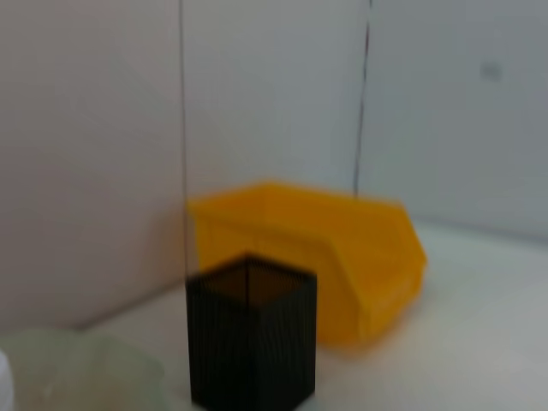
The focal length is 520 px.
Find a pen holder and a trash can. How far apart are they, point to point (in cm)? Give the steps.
Pen holder: pixel (252, 337), depth ≈ 35.2 cm
Trash can: pixel (317, 248), depth ≈ 45.6 cm
Offset across the image ≈ 7.5 cm
Depth offset = 45.6 - 35.2 = 10.4 cm
Straight-line distance = √(offset across the image² + depth offset²) = √(7.5² + 10.4²) = 12.8 cm
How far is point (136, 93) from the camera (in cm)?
52.5
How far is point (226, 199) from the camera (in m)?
0.58
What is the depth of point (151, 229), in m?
0.57
